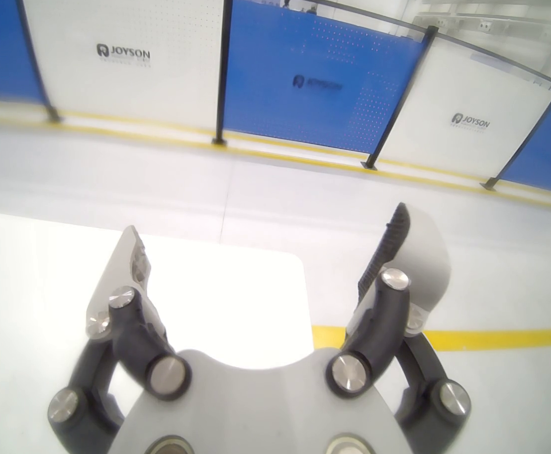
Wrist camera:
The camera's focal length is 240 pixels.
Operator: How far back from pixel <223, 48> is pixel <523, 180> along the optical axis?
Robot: 0.88 meters
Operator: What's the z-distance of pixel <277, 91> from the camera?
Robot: 1.85 meters
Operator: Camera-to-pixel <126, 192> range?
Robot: 1.43 meters
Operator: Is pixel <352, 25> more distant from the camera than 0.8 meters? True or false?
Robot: true
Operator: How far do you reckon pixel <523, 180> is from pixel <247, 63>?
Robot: 3.12 meters
